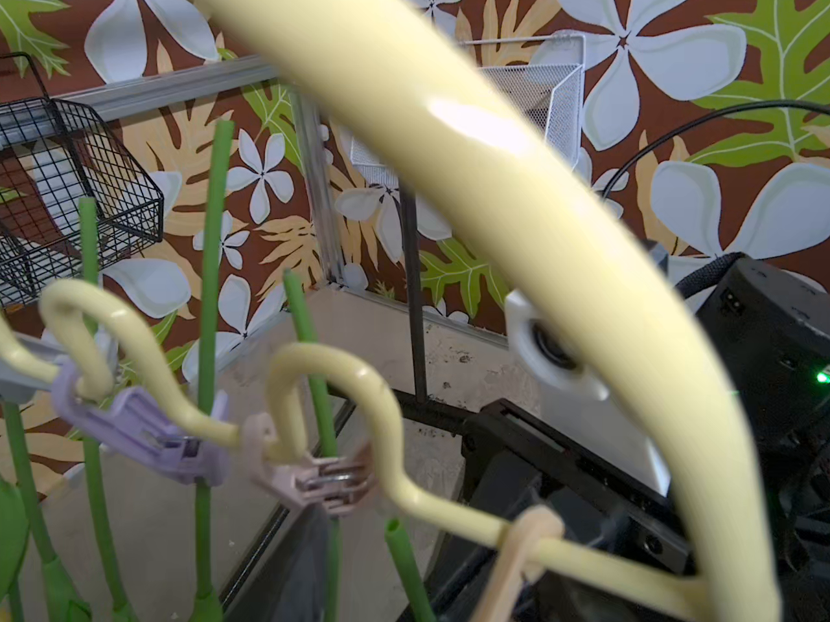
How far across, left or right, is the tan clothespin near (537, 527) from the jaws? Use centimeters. It's 2.1 cm right.
